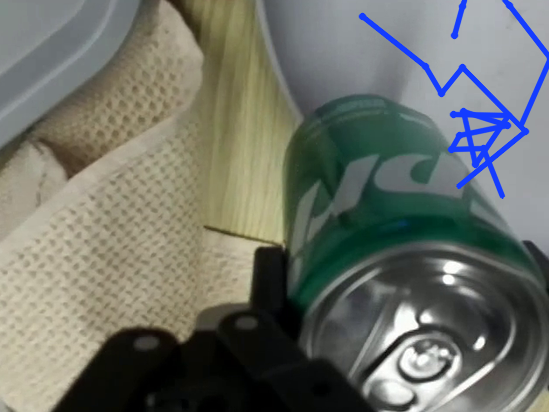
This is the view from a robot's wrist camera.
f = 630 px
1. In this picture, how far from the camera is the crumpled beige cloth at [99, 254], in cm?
About 22.7 centimeters.
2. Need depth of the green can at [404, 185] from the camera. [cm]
Estimated at 14.7 centimeters.
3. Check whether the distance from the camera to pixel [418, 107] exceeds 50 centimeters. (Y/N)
N.
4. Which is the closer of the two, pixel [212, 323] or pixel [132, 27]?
Pixel [212, 323], I think.
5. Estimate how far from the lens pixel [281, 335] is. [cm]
About 11.5 centimeters.
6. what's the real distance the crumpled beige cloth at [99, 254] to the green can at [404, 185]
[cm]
Somewhere around 12.4 centimeters.
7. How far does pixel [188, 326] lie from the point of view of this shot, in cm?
About 25.6 centimeters from the camera.
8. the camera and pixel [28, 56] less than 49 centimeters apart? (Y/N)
Y.
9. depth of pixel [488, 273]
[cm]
12.8 centimeters from the camera.
